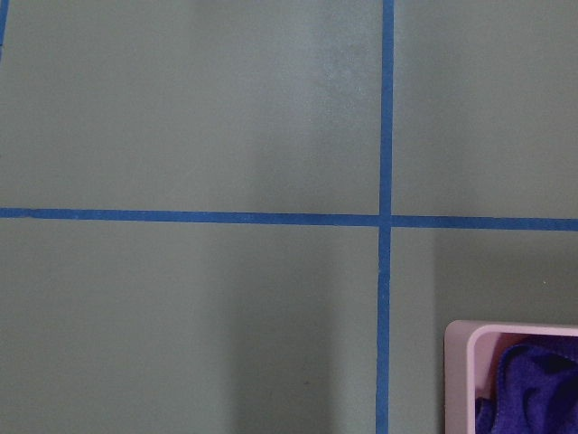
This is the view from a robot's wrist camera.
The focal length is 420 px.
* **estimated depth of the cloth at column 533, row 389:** 30 cm
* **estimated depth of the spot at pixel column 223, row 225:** 38 cm
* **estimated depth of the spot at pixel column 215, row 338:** 37 cm
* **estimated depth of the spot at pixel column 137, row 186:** 39 cm
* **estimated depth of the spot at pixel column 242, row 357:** 36 cm
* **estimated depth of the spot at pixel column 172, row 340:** 37 cm
